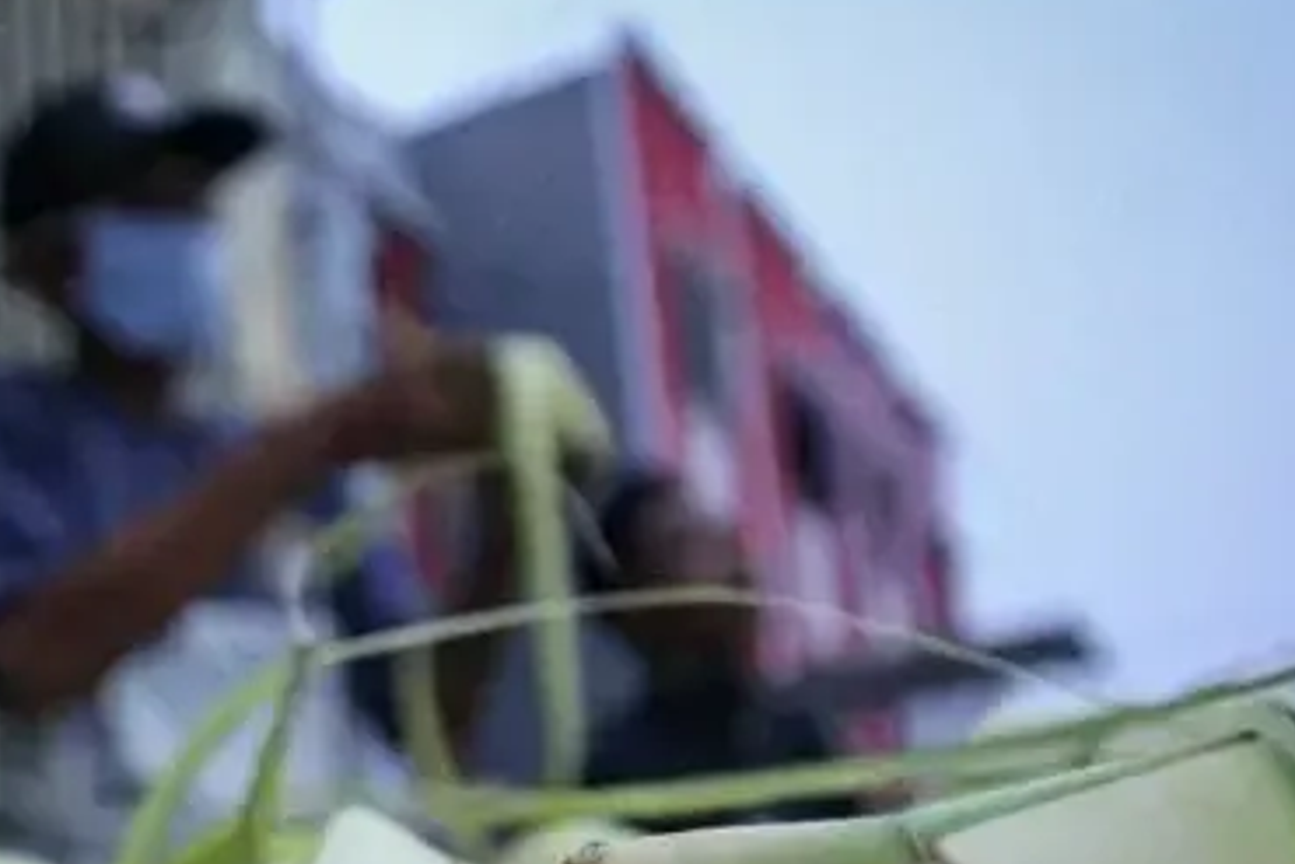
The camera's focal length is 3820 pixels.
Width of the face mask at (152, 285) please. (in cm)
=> Approx. 15 cm.
